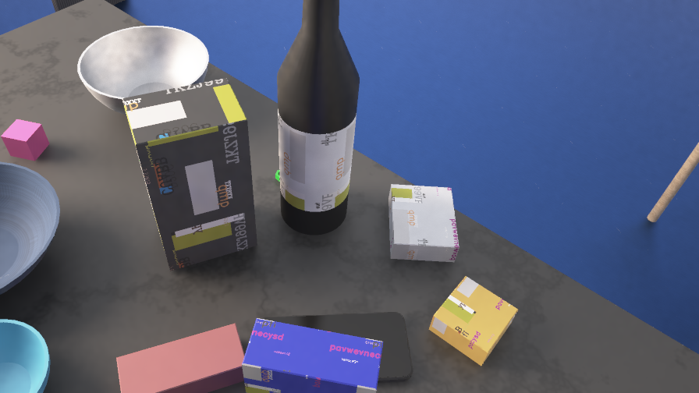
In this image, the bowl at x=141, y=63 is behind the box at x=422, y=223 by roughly 17.0 cm.
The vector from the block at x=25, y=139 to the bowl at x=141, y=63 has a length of 19.7 cm.
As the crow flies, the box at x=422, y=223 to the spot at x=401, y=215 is 2.5 cm.
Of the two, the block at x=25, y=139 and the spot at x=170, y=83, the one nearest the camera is the block at x=25, y=139.
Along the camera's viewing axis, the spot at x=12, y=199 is 62.9 cm out.
